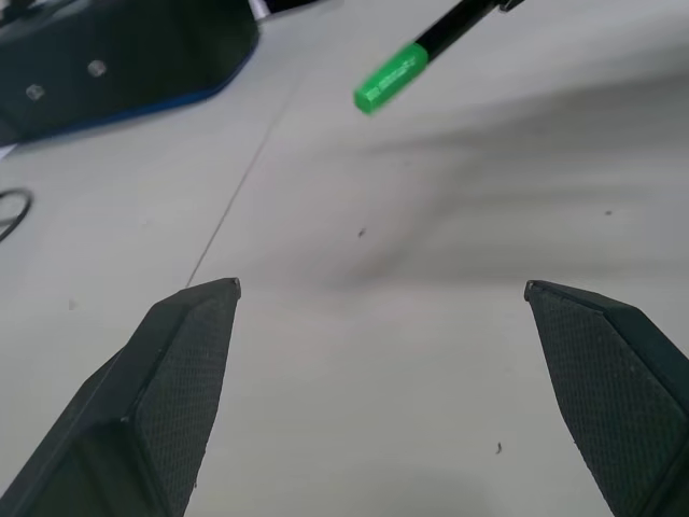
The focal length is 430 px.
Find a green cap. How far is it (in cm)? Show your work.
Location: (405, 67)
Edges: (381, 66), (401, 89)
Span in pixels = √((401 - 381)² + (89 - 66)²) = 30 px
Physical span ≈ 1.1 cm
Distance from the camera = focal length × physical span / span in pixels = 430 × 1.1 / 30 = 15.8 cm
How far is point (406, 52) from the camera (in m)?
0.161
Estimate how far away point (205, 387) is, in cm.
7.9
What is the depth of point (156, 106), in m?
0.463
